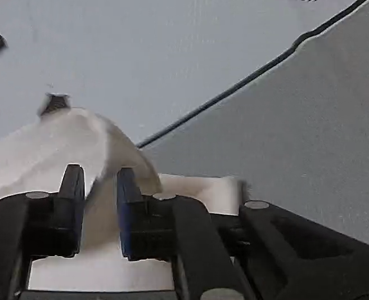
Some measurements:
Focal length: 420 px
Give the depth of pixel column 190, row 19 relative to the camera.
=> 12.8 inches.
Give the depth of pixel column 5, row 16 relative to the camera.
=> 17.3 inches.
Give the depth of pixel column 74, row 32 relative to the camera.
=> 14.8 inches.
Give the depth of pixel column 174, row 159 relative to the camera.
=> 11.0 inches.
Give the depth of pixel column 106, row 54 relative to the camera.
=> 13.6 inches.
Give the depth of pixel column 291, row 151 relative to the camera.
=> 9.8 inches.
